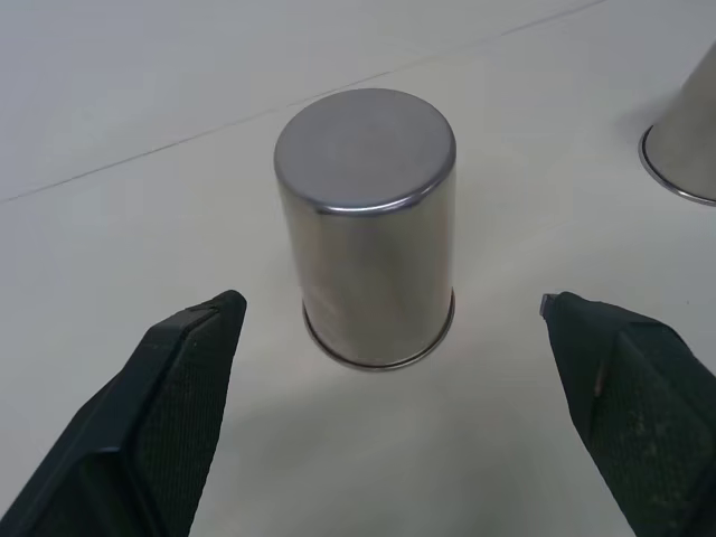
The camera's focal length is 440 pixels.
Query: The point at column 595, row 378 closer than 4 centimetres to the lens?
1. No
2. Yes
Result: 1.
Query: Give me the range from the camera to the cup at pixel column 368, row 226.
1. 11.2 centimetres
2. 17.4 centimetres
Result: 1.
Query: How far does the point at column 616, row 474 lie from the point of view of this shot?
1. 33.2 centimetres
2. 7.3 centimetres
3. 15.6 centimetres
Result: 2.
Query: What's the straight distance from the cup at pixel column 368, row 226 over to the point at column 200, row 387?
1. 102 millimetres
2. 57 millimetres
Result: 2.
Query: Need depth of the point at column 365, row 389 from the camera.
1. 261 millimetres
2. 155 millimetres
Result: 2.
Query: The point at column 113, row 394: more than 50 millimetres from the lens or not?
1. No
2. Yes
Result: 2.
